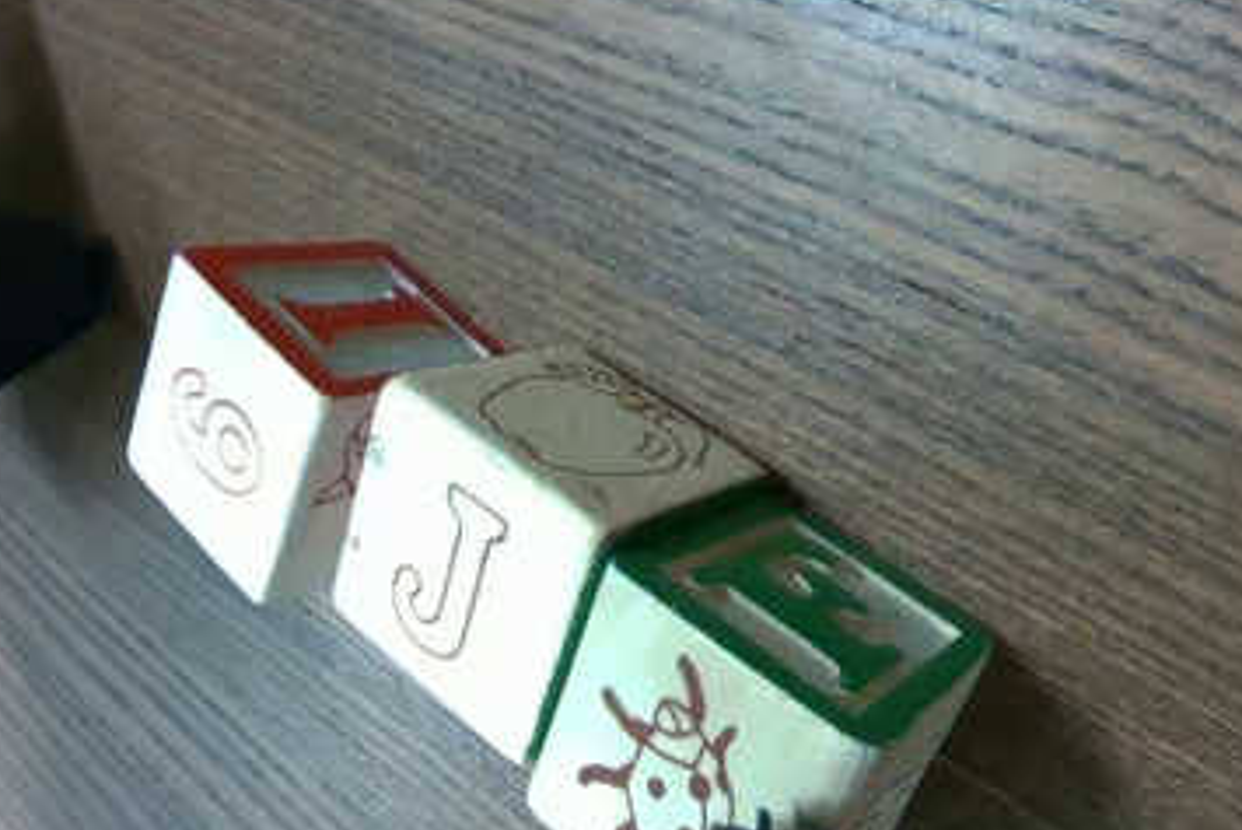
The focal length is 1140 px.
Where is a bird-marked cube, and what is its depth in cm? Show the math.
Location: (288, 327)
Edges: (179, 519), (377, 247)
Span in the image = √((377 − 179)² + (519 − 247)²) = 336 px
Physical span ≈ 4.1 cm
Distance = focal length × physical span / span in the image = 1140 × 4.1 / 336 = 13.9 cm
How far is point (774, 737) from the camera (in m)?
0.097
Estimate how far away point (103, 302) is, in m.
0.189
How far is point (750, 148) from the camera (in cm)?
12.0
